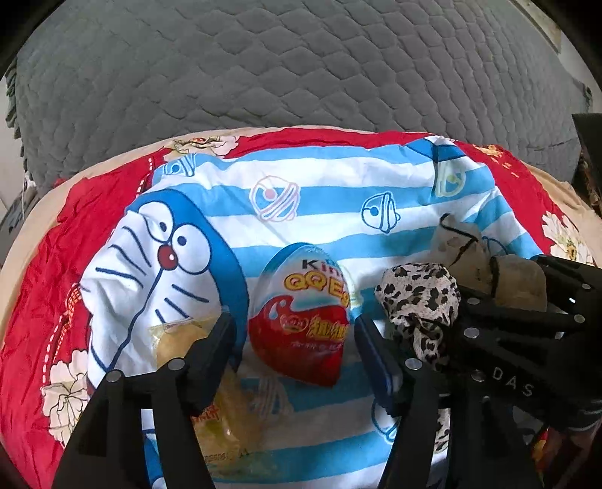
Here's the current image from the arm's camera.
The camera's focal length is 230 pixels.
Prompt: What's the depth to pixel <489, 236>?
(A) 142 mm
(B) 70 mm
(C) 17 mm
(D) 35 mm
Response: A

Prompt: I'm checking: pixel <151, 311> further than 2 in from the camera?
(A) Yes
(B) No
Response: A

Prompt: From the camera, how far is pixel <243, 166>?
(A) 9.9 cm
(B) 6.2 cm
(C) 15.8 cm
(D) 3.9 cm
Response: C

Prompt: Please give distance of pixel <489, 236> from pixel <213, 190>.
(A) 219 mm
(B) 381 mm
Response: A

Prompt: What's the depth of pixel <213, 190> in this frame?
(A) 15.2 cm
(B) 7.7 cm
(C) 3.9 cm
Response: A

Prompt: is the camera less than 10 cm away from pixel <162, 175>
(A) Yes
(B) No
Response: B

